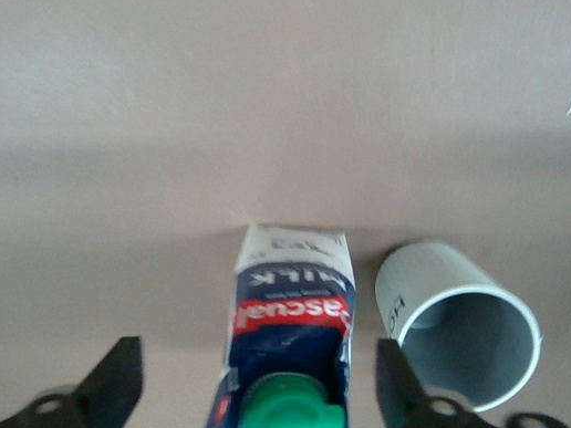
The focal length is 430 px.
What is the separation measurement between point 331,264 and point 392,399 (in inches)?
4.54

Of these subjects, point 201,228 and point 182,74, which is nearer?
point 182,74

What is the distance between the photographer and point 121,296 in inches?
14.04

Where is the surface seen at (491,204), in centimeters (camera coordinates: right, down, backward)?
(15.6, -0.8, -32.3)

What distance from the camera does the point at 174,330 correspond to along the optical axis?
0.36 m

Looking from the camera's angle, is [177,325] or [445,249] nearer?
[445,249]

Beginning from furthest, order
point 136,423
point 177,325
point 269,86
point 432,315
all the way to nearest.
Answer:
point 136,423 → point 177,325 → point 432,315 → point 269,86

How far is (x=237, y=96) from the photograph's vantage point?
31.4 centimetres

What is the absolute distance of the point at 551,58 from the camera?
0.974 feet

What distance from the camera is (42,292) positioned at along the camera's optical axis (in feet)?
1.18

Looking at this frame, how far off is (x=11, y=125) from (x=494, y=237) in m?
0.38

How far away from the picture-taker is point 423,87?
306 mm

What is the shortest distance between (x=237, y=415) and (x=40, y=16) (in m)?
0.31

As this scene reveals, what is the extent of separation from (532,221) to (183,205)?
0.883ft

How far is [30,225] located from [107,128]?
0.10m

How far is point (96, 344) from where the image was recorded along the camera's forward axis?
369 mm

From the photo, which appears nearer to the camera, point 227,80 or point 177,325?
point 227,80

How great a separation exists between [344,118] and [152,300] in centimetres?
21.3

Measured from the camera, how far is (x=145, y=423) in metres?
0.39

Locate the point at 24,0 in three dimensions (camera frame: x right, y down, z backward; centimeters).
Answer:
(-18.9, -15.5, -30.5)

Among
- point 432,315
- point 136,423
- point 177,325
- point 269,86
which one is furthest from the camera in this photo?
point 136,423

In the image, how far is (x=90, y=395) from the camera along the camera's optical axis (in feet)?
0.38

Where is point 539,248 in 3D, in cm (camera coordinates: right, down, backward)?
(19.6, 2.6, -33.0)
